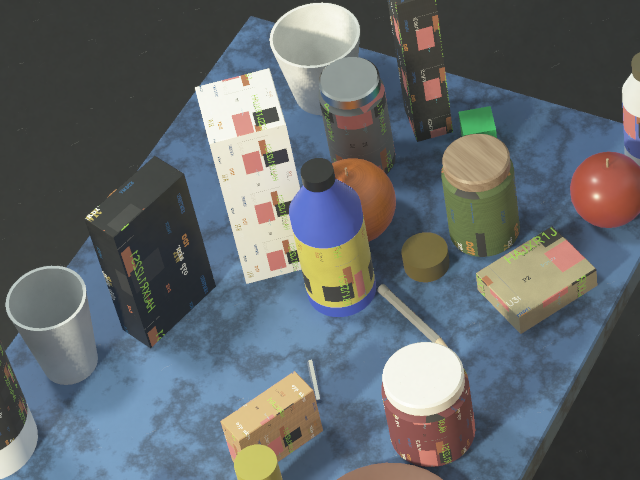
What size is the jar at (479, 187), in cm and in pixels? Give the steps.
Actual size ≈ 12.2 cm
Endpoints: (473, 134), (487, 256)
Size in pixels = √((487 - 473)² + (256 - 134)²) = 123 px
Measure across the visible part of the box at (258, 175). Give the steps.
Actual size ≈ 7.0 cm
Endpoints: (220, 185), (294, 166)
Size in pixels = √((294 - 220)² + (185 - 166)²) = 76 px
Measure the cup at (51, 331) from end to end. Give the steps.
Actual size ≈ 11.4 cm
Endpoints: (40, 267), (60, 383)
Size in pixels = √((60 - 40)² + (383 - 267)²) = 118 px
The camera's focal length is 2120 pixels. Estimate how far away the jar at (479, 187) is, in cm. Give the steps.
Distance from the camera = focal length × actual size / size in pixels = 2120 × 12.2 / 123 = 210.3 cm
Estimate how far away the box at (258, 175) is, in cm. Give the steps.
Distance from the camera = focal length × actual size / size in pixels = 2120 × 7.0 / 76 = 195.3 cm
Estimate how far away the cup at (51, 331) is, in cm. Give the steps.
Distance from the camera = focal length × actual size / size in pixels = 2120 × 11.4 / 118 = 204.8 cm
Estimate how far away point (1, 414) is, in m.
1.88
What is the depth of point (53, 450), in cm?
195.3
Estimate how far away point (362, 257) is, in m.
1.96
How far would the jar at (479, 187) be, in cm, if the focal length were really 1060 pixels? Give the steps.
Distance from the camera = focal length × actual size / size in pixels = 1060 × 12.2 / 123 = 105.1 cm
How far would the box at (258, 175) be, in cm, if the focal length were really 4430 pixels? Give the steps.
Distance from the camera = focal length × actual size / size in pixels = 4430 × 7.0 / 76 = 408.0 cm
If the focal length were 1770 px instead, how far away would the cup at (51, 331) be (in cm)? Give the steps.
Distance from the camera = focal length × actual size / size in pixels = 1770 × 11.4 / 118 = 171.0 cm
